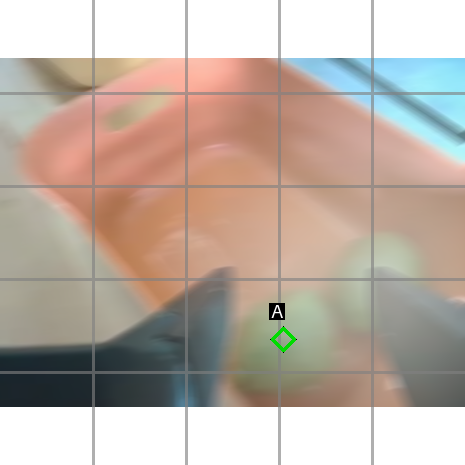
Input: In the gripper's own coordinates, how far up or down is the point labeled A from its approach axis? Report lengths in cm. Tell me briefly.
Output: A correction of 4 cm down.
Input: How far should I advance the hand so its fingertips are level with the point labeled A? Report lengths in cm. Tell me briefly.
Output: Something like 2 cm.
